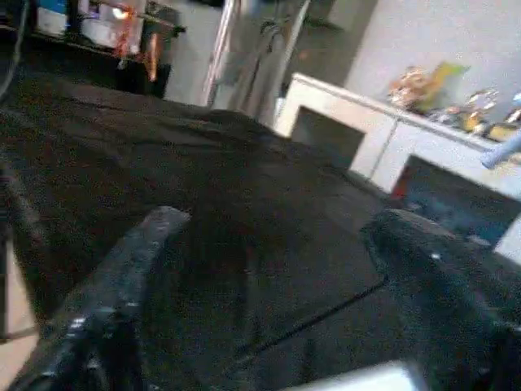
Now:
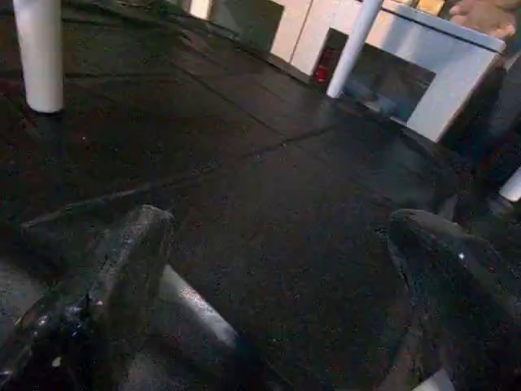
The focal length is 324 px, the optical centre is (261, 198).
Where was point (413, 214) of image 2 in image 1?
on the gripper
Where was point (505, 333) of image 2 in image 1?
on the gripper
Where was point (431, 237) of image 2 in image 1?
on the gripper
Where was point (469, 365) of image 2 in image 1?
on the gripper
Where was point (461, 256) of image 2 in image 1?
on the gripper
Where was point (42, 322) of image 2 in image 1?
on the gripper
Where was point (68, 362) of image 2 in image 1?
on the gripper
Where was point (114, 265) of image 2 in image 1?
on the gripper
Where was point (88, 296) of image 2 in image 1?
on the gripper
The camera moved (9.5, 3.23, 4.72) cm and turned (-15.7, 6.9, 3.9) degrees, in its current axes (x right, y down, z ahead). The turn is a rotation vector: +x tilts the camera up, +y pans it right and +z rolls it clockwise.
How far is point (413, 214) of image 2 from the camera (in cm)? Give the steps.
In image 1: it moves with the camera, so can't triangulate
Depth ≈ 9.1 cm
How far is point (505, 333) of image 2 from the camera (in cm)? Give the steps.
In image 1: it moves with the camera, so can't triangulate
Depth ≈ 6.2 cm
